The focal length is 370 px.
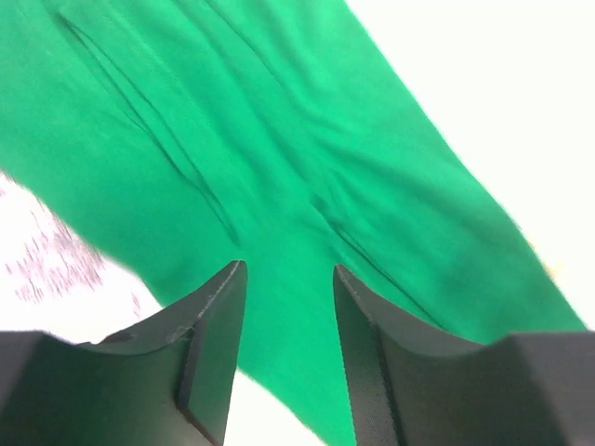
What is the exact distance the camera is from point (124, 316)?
21.6cm

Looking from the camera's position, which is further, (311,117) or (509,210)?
(509,210)

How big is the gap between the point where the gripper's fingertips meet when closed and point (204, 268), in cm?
9.3

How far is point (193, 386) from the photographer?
7.0 cm

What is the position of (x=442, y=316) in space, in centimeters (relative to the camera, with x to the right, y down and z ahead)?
(12.3, 7.2, 29.1)

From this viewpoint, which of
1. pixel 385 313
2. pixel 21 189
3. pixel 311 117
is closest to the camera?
pixel 385 313

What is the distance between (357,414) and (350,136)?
0.203m

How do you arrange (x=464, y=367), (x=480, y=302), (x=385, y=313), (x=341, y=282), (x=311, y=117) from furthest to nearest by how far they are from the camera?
(x=480, y=302) > (x=311, y=117) > (x=341, y=282) > (x=385, y=313) > (x=464, y=367)

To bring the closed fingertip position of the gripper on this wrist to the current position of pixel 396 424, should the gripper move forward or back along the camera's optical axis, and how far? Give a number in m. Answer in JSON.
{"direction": "back", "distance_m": 0.086}

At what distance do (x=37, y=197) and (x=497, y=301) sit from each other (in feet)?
1.143

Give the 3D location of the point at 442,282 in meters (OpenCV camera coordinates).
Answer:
(0.121, 0.045, 0.289)

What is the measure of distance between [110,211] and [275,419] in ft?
0.582

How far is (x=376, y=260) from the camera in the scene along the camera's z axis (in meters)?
0.269

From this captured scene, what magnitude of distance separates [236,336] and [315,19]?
215mm

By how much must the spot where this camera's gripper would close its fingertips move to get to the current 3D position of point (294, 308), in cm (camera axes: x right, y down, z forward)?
(0.4, 3.8, 10.0)

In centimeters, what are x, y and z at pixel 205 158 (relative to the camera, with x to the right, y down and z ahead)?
(-5.1, -4.1, 22.1)

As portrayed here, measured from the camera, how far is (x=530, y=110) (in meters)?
0.319

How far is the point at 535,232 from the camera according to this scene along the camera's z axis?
1.086 ft

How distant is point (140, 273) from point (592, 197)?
41.6 cm

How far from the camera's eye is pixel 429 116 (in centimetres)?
28.2

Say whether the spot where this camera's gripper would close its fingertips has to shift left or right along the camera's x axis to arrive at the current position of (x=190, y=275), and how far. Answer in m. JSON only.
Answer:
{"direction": "left", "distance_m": 0.060}

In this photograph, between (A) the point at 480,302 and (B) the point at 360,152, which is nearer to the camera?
(B) the point at 360,152

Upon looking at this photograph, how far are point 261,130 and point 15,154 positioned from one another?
136mm

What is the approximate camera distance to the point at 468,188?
0.299m

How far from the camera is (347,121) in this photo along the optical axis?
0.256m

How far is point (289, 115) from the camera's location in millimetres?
240
